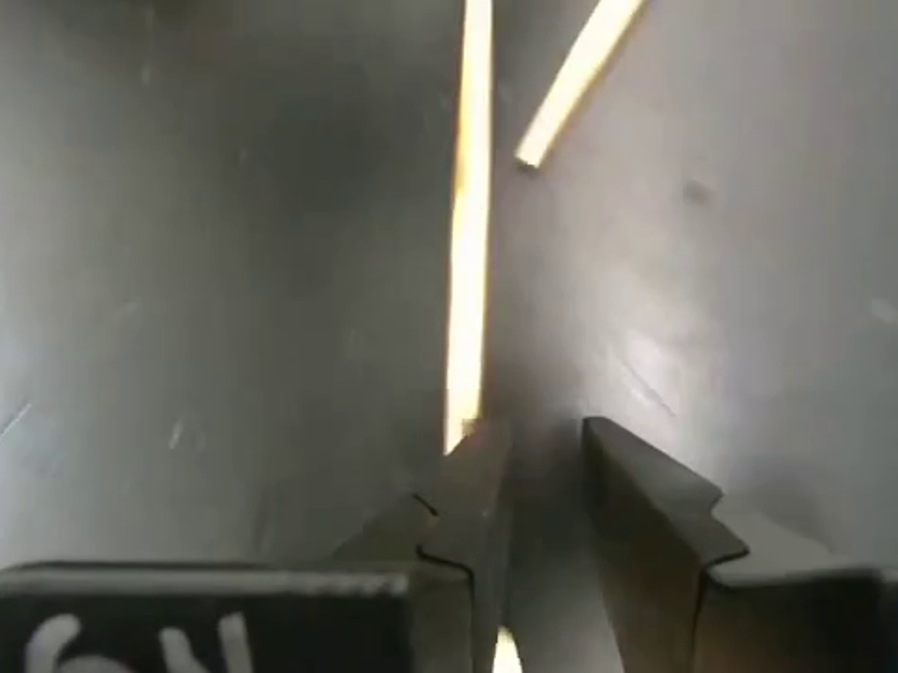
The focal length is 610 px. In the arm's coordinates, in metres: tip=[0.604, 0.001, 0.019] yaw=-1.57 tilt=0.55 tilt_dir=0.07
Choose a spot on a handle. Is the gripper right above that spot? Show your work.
Handle: at (459, 404)
Spot straight below the gripper: (550, 440)
Gap right in the image ~ -0.017 m
Gap up in the image ~ 0.006 m
Image right, in the arm's axes = (cos(yaw), sin(yaw)) = (cos(-1.57), sin(-1.57)) = (0.001, -1.000)
Image up, in the arm's axes = (-sin(yaw), cos(yaw)) = (1.000, 0.001)
Move = gap right * image right + gap up * image up = -0.017 * (0.001, -1.000) + 0.006 * (1.000, 0.001) = (0.006, 0.017) m
Goal = tip + move = (0.604, 0.001) + (0.006, 0.017) = (0.610, 0.018) m
Distance to move = sqrt(0.006**2 + 0.017**2) = 0.018 m
Lined up (within 0.02 m)? 0.018 < 0.02, so yes
